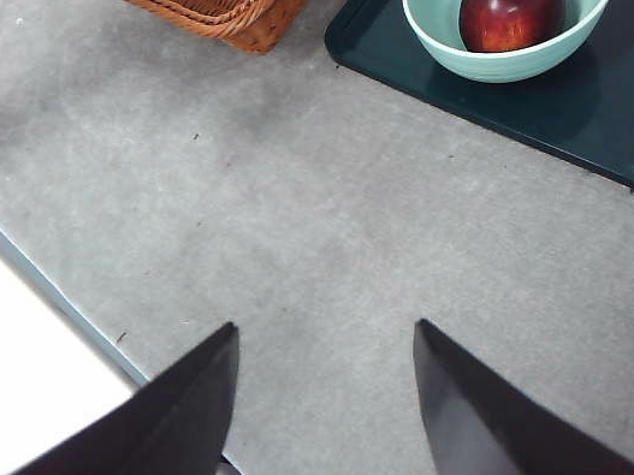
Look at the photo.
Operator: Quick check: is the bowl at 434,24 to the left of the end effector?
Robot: No.
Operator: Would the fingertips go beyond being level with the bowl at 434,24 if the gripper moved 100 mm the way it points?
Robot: No.
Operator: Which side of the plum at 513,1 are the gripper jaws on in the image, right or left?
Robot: left
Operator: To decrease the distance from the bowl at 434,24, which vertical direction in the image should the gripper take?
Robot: up
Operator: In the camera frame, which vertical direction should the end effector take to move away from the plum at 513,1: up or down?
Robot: down
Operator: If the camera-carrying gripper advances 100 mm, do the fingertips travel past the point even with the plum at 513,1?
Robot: No.
